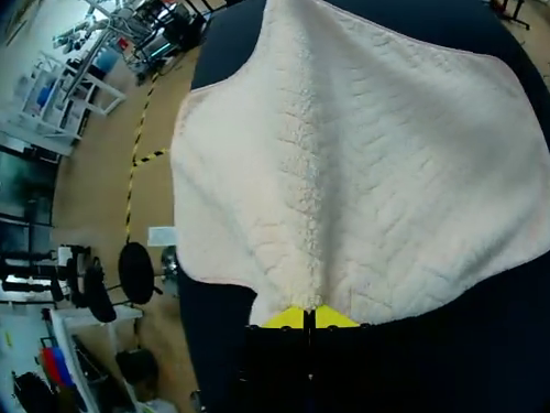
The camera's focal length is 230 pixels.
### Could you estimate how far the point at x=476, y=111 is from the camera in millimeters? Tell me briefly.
About 156 mm from the camera.

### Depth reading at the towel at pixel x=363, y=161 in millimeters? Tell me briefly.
Roughly 186 mm from the viewpoint.

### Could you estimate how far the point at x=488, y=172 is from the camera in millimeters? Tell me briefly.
About 149 mm.

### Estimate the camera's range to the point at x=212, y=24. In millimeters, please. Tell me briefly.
The point at x=212, y=24 sits about 441 mm away.

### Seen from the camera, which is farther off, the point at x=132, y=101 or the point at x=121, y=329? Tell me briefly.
It would be the point at x=132, y=101.

